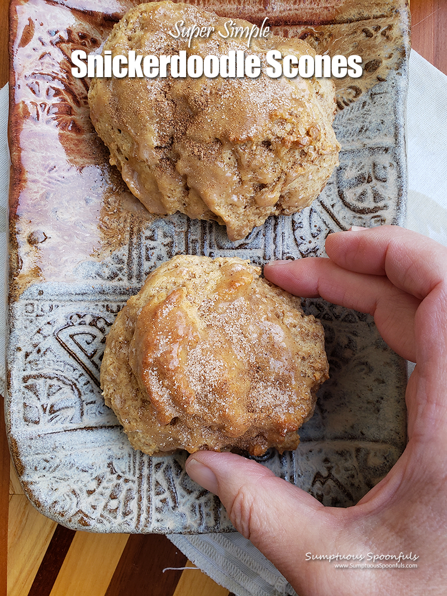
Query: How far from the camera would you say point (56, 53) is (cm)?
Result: 25.3cm
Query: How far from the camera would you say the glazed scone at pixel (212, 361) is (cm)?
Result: 22.5cm
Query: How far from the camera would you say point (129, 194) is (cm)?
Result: 26.5cm
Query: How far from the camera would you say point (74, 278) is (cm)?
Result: 25.4cm
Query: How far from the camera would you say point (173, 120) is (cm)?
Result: 24.1cm
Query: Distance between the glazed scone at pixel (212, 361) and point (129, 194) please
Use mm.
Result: 83mm
